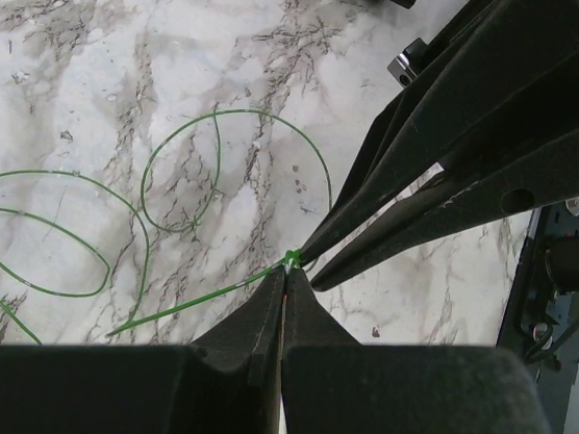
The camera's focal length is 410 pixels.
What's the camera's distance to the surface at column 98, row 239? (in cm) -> 26.9
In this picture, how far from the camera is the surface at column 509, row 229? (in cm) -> 44.7
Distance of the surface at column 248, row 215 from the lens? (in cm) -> 31.6
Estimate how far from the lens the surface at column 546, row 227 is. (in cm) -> 46.2
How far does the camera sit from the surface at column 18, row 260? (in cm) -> 24.8
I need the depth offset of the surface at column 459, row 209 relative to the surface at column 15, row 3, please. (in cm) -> -14.7
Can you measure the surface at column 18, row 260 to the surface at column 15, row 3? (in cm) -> 16.9
